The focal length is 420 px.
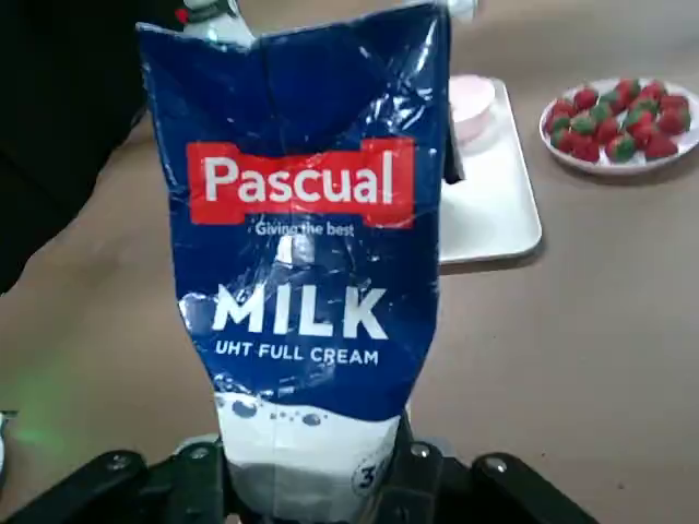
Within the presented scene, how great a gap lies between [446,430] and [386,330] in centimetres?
33.5

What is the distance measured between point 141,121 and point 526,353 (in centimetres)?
100.8

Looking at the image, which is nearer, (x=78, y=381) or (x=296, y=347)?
(x=296, y=347)

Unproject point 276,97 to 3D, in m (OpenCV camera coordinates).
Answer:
(-0.014, -0.032, 0.081)

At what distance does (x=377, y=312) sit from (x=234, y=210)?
0.036 m

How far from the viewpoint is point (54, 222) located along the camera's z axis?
82.8 cm

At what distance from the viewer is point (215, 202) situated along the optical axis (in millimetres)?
87

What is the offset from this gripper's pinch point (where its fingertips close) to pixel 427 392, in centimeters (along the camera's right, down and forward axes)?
(8.3, 7.0, 25.3)

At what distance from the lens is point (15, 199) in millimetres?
767

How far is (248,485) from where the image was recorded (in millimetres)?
100

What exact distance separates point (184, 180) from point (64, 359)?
632 millimetres

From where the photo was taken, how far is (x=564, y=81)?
648 millimetres

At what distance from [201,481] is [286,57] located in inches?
3.62

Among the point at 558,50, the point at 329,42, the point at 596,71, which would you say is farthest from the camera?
the point at 558,50

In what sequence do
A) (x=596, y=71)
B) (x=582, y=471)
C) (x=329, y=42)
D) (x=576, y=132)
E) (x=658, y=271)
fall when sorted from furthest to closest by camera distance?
(x=596, y=71) → (x=576, y=132) → (x=658, y=271) → (x=582, y=471) → (x=329, y=42)

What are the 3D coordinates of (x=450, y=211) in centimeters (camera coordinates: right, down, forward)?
(12.7, -6.7, 54.2)

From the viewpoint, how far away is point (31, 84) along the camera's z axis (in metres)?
0.798

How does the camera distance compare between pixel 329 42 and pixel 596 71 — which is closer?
pixel 329 42

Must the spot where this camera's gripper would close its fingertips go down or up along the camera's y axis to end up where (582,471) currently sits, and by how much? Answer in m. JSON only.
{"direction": "down", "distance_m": 0.110}

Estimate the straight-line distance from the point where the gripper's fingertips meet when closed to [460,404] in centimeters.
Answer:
27.3

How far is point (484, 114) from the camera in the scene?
1.971ft

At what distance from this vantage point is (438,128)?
0.079 m

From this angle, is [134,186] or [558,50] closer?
[558,50]

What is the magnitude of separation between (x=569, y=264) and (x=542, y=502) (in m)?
0.415

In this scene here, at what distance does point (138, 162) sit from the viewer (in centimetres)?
88.9

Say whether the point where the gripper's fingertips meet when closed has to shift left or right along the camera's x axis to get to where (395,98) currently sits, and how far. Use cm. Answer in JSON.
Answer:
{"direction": "right", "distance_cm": 1.7}

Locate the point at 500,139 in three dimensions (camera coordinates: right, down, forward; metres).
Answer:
(0.210, -0.175, 0.592)
